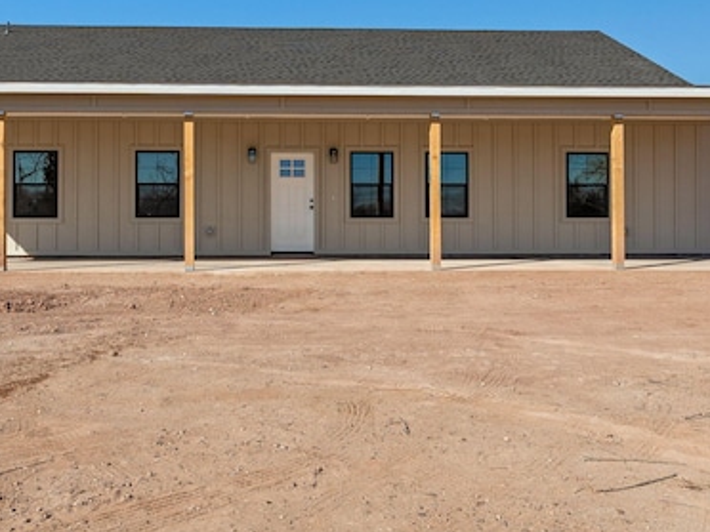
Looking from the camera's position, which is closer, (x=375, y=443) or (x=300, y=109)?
(x=375, y=443)

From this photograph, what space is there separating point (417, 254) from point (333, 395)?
1055cm

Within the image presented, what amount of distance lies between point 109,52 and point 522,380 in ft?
40.9

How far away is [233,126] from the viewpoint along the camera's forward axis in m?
14.8

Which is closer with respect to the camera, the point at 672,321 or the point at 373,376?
the point at 373,376

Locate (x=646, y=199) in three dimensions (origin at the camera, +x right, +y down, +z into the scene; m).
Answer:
(5.64, -1.33, 15.95)

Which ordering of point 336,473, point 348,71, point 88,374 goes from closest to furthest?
point 336,473 → point 88,374 → point 348,71

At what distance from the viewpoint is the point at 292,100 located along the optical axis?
12.5 metres

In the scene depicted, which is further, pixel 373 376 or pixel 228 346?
pixel 228 346

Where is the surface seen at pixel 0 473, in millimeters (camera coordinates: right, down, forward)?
(-1589, 933, 3519)

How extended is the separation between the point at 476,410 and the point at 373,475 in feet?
4.28

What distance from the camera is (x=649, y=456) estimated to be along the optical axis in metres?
4.05

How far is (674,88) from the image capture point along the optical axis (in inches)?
514

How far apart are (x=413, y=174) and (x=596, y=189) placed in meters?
3.64

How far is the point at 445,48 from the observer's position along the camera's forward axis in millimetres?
16612

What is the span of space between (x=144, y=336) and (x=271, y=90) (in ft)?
19.9

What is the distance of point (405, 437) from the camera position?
14.0 ft

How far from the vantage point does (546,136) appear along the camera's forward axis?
51.2 feet

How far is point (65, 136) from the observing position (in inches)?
570

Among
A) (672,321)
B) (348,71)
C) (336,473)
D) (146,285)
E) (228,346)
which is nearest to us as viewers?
(336,473)

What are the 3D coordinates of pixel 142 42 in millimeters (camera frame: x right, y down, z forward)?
(-4468, -4690, 16142)

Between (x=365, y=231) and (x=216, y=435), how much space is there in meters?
11.3

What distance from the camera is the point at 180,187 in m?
14.8
